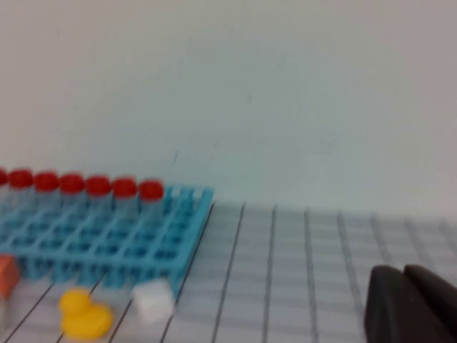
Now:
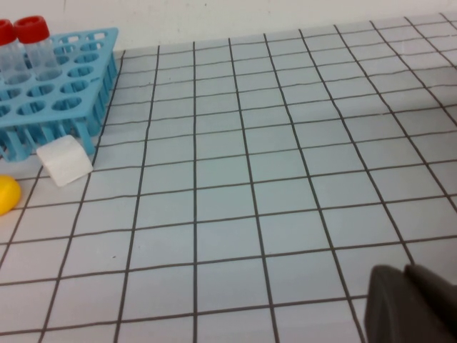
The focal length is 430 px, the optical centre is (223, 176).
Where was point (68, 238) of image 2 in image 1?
out of view
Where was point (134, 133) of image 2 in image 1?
[212, 286]
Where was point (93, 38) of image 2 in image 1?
[193, 197]
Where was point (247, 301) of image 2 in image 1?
out of view
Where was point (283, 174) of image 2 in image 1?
out of view
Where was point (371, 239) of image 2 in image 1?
out of view
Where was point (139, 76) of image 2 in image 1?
[223, 231]
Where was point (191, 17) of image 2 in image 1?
[275, 188]
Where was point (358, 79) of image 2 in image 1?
hidden
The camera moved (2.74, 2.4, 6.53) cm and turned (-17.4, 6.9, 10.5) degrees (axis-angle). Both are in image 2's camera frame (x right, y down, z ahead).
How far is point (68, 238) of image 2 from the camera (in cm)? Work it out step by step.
In image 1: out of view, so can't triangulate
Estimated depth ~ 33.9 cm
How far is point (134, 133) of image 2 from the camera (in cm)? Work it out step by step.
In image 1: (212, 286)
Lens distortion: small
With the camera's turn undone = (212, 286) rotated by (17.4, -6.9, -10.5) degrees = (169, 159)
Parallax in x = 169 - 134 = 35 px
Pixels from centre = 169 - 223 = -54 px
Depth = (focal length * move right - pixels from centre * move ahead) / parallax = (430 * 2.74 - (-54) * 6.53) / 35 = (1178.2 - (-352.62)) / 35 = 1530.82 / 35 = 43.7 cm
